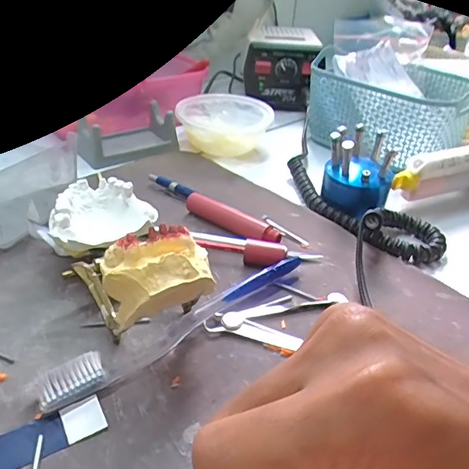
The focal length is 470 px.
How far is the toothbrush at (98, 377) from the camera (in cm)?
28.7
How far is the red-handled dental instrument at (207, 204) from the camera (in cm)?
39.6
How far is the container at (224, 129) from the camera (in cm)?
52.9
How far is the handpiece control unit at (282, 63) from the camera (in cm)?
64.1
